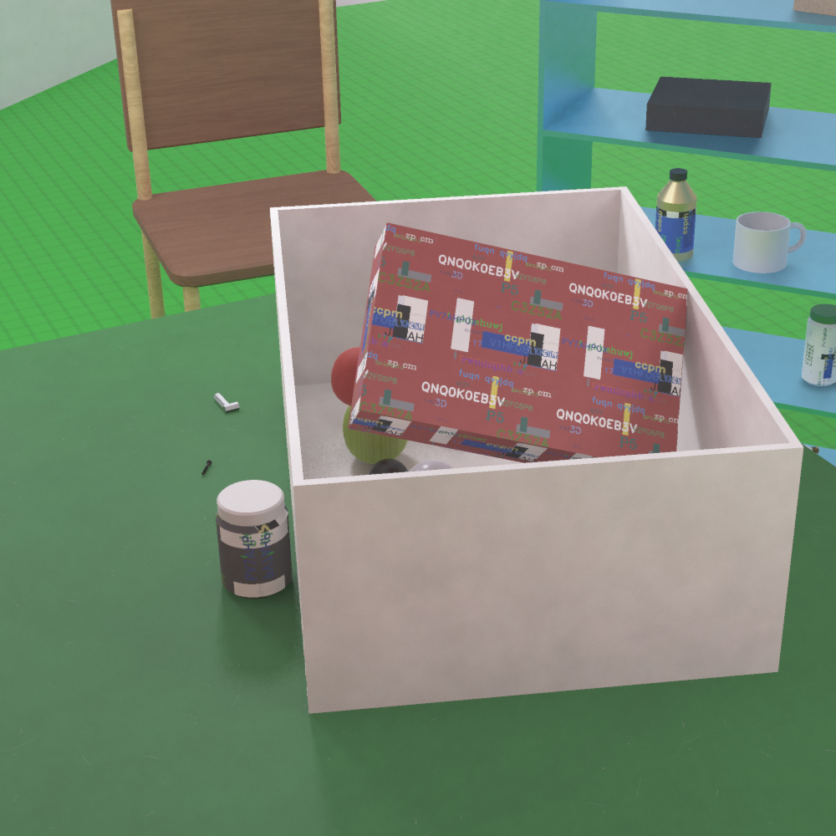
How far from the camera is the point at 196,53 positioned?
2875 mm

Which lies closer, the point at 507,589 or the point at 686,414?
the point at 507,589

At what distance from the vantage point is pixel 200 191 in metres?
2.989

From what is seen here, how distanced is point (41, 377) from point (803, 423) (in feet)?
5.707

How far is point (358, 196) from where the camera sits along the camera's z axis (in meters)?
2.947

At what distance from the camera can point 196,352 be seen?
1.886 m

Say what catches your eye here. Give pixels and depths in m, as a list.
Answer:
- jar (253, 539): 1.387 m

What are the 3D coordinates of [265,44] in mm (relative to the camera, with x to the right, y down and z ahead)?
(-288, -705, 2913)

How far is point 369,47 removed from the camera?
5.627 meters

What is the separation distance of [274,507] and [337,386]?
0.215 metres

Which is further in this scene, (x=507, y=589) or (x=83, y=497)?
(x=83, y=497)

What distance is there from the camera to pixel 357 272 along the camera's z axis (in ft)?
5.700

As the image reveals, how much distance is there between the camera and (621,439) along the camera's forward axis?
1.415 metres

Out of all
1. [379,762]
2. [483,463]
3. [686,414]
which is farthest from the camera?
[483,463]

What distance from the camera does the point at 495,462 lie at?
1.630m

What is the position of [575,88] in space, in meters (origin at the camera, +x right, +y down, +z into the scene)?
(0.280, -0.587, 2.745)

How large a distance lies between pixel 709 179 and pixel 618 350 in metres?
3.014

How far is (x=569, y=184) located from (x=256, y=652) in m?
1.647
